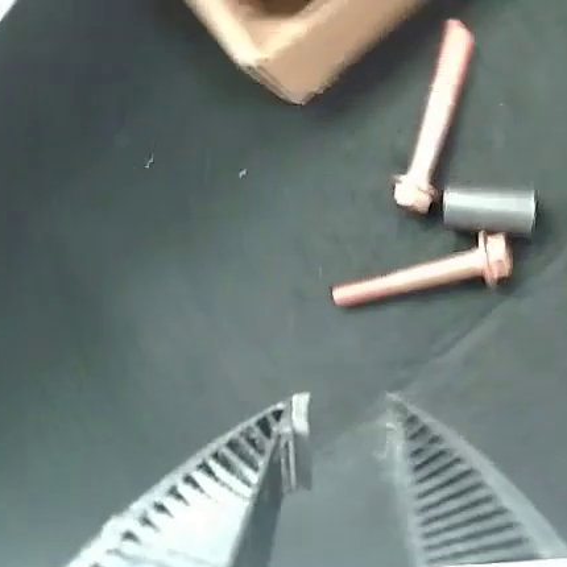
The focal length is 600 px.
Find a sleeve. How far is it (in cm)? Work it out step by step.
Location: (487, 210)
Edges: (488, 231), (490, 189)
Size in pixels = sqrt((490 - 488)^2 + (231 - 189)^2) = 42 px
True size ≈ 1.5 cm
Distance = focal length * true size / size in pixels = 600 * 1.5 / 42 = 21.4 cm
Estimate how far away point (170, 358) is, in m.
0.283
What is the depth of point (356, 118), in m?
0.243
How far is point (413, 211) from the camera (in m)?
0.238
